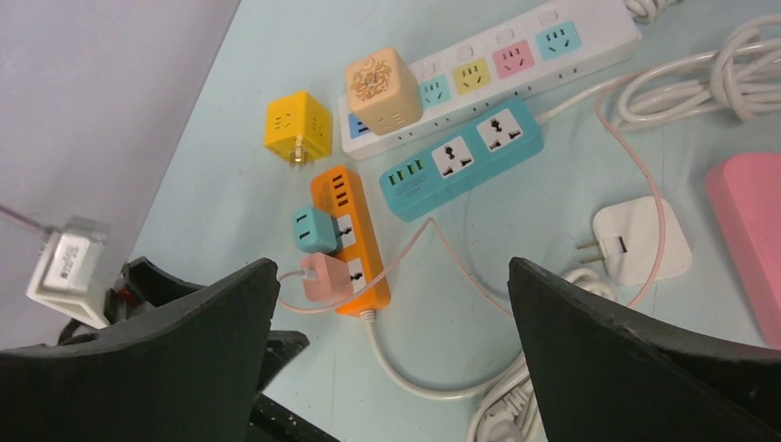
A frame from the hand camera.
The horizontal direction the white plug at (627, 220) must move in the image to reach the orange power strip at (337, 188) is left.
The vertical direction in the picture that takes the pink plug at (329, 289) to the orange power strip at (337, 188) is up.
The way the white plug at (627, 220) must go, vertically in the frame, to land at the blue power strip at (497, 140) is up.
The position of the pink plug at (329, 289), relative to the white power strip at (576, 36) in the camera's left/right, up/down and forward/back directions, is 0.222 meters to the left, 0.228 meters down and 0.012 meters back.
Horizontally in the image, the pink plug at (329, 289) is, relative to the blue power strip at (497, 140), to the left.
